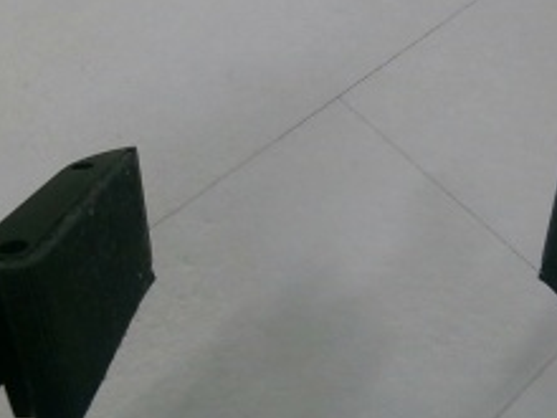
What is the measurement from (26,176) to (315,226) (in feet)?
0.275

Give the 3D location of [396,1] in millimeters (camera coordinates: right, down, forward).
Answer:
(40, -71, 188)

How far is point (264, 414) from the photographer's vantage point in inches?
4.95

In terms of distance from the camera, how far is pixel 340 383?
0.420 feet

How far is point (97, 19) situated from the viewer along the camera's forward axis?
0.191m

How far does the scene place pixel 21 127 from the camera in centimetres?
16.9

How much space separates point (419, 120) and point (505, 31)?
0.048m

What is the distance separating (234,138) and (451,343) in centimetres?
8.4

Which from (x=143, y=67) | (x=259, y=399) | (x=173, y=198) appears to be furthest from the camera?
(x=143, y=67)

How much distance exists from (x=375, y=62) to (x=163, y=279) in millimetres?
95

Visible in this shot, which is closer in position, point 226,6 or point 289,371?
point 289,371

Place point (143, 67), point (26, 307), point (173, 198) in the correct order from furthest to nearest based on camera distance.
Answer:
1. point (143, 67)
2. point (173, 198)
3. point (26, 307)

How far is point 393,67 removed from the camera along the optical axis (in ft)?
0.573

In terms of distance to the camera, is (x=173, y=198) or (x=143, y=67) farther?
(x=143, y=67)

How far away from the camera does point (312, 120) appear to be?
0.166m

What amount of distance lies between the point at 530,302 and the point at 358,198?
5.3 cm

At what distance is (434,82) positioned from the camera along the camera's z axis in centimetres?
17.1

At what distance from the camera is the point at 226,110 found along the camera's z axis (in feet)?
0.556

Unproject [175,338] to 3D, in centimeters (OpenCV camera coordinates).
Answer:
(-2.5, 3.2, 13.6)

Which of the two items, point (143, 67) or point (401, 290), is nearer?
point (401, 290)

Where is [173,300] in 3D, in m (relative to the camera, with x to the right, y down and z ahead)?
(-0.027, 0.023, 0.141)

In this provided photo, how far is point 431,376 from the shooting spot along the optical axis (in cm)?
12.8

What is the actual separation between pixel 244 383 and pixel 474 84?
114 mm
